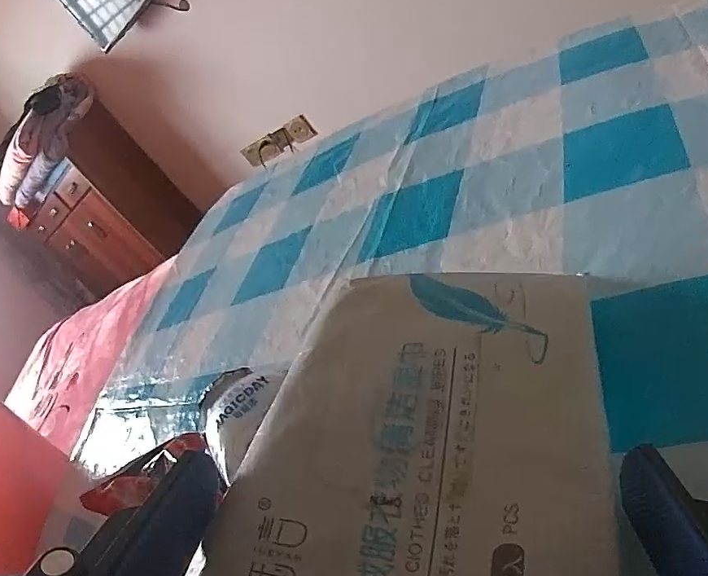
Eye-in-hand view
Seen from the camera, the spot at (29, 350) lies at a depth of 241.1 centimetres.
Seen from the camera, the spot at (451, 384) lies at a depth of 11.7 centimetres.
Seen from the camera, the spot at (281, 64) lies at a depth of 150.4 centimetres.
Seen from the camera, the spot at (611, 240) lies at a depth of 16.4 centimetres.
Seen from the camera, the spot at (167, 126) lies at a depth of 188.5 centimetres.
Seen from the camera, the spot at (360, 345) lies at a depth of 13.3 centimetres.
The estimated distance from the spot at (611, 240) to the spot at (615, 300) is 2.9 centimetres.
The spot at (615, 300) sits 14.6 centimetres from the camera.
